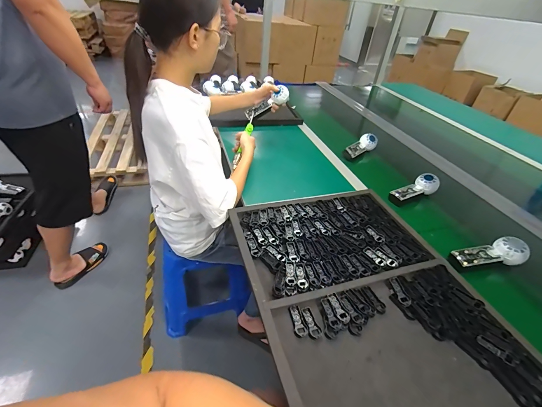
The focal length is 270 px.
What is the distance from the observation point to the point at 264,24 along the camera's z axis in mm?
1391

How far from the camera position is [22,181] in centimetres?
143.0

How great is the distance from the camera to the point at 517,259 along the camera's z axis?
0.583 m

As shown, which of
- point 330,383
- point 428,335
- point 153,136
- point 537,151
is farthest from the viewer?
point 537,151

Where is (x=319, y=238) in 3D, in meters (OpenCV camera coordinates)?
(0.111, 0.080, 0.608)

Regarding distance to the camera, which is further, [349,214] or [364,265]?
[349,214]

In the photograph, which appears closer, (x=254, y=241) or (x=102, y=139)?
(x=254, y=241)

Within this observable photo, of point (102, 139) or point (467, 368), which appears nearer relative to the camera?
point (467, 368)

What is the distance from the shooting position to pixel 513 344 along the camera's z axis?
1.444ft

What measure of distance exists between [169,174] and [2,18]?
2.104 ft

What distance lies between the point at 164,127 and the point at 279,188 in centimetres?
35.8

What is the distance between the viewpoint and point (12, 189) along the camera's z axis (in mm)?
1327

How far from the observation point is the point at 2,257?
4.121 ft

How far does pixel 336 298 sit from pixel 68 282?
1.309 m

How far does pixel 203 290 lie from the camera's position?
1.292m

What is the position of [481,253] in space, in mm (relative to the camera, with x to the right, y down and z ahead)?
(474, 113, 599)

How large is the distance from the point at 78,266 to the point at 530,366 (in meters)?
1.551

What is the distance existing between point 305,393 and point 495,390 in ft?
0.954

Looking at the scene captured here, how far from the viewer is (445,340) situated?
459 millimetres

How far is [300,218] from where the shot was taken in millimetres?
655

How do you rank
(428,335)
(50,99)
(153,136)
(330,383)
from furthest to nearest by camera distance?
(50,99), (153,136), (428,335), (330,383)

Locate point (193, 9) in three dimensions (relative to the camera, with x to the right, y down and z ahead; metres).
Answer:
(-0.175, -0.437, 0.599)

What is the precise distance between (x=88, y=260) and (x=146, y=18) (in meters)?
1.150
